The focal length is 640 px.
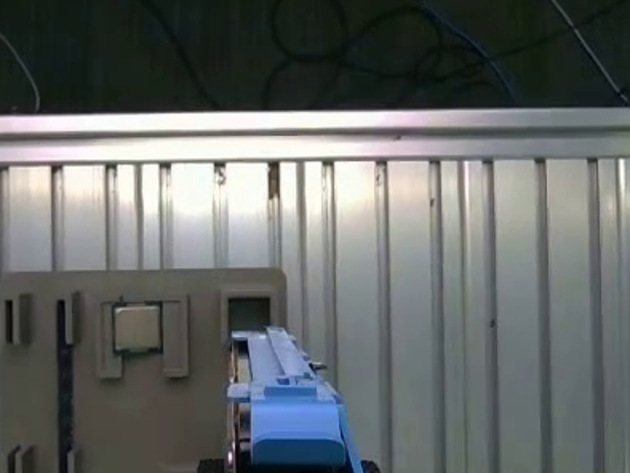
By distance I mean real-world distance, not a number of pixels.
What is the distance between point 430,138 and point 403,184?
40 mm

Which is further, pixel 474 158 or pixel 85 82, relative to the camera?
pixel 85 82

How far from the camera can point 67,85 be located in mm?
1265

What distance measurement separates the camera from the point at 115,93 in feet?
4.191

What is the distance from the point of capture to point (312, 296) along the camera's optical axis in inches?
18.57

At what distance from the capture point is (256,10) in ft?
4.324

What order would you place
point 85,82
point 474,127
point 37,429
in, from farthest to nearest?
point 85,82
point 474,127
point 37,429

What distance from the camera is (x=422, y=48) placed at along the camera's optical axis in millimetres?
1364

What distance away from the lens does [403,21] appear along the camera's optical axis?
135.9cm

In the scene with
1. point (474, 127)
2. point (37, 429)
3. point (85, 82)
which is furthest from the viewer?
point (85, 82)

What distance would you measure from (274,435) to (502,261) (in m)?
0.398

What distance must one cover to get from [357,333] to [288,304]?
0.055 metres

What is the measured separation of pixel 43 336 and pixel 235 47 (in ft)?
3.254

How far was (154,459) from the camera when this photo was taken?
0.443 m

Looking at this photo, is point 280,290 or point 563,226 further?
point 563,226

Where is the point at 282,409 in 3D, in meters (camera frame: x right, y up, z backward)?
(-0.007, -0.035, -0.128)

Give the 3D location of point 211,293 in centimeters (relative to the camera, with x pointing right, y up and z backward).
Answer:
(-7.5, -4.1, -45.2)

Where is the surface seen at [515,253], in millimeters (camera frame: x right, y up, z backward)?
(148, -13, -493)

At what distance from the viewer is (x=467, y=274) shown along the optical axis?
48.9 cm

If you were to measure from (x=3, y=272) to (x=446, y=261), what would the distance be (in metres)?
0.327

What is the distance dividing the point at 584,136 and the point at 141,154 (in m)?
0.332

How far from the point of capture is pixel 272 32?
52.03 inches
